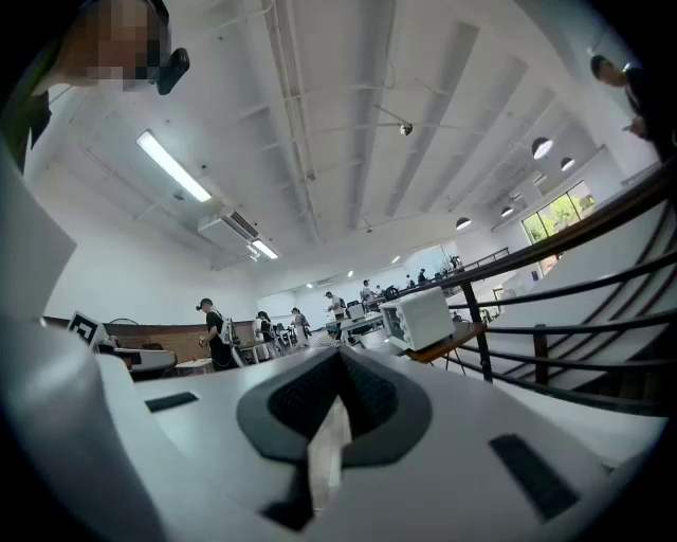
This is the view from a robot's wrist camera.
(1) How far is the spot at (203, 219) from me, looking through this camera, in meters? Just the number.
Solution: 2.055
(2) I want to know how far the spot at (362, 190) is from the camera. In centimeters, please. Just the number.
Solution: 342.2
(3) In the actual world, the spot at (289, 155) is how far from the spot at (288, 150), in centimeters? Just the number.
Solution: 7.4
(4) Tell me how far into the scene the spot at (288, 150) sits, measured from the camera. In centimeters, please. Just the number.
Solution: 198.2
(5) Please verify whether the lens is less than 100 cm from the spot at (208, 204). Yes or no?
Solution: no
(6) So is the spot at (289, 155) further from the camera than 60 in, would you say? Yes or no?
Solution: yes
